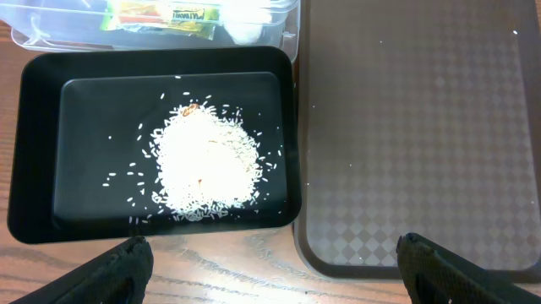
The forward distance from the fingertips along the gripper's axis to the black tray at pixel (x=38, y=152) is 17.7 centimetres.
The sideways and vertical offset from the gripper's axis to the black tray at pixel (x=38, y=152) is 23.8 centimetres to the left and 4.9 centimetres down.
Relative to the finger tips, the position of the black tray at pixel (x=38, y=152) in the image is higher.
